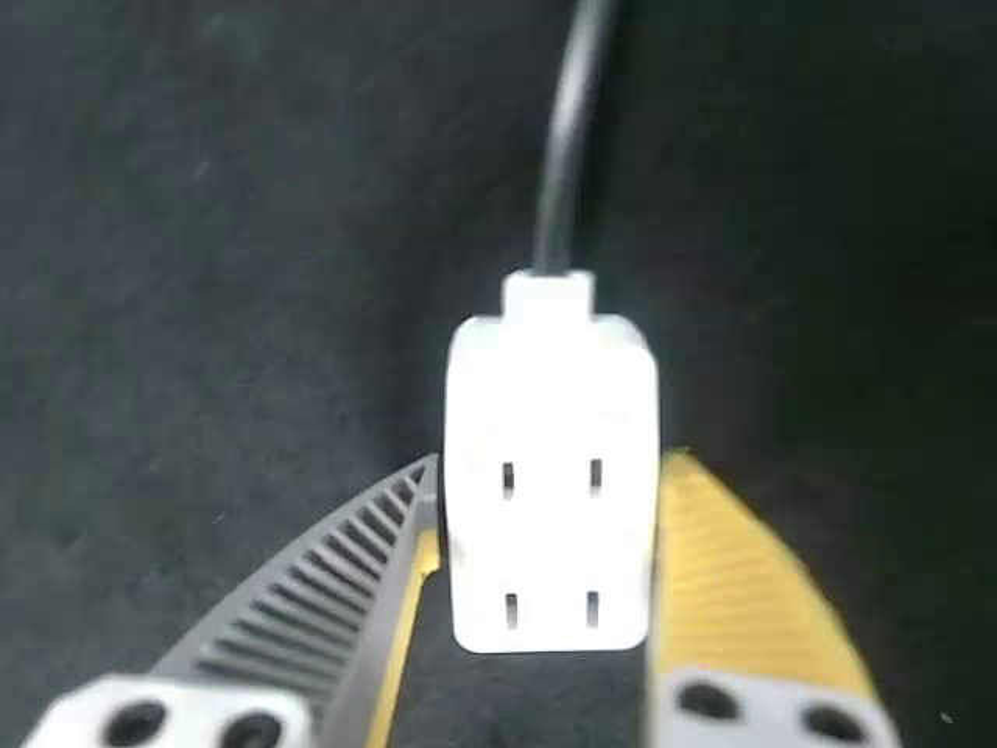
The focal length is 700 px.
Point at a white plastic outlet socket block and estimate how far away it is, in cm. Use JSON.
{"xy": [552, 455], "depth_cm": 9.8}
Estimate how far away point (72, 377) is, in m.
0.111
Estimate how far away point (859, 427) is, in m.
0.116
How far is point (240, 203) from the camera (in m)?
0.102
